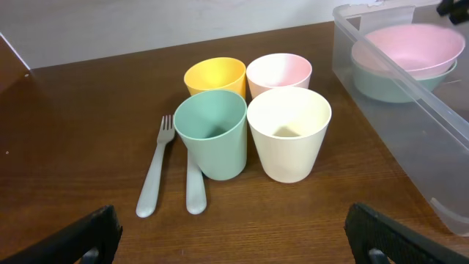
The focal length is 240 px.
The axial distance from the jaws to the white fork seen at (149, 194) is 6 in.
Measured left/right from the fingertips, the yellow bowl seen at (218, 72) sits 1 in to the left.
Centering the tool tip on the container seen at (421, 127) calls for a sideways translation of 7 in to the right.
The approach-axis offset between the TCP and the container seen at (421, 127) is 5 in.
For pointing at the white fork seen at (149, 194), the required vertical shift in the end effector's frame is down.
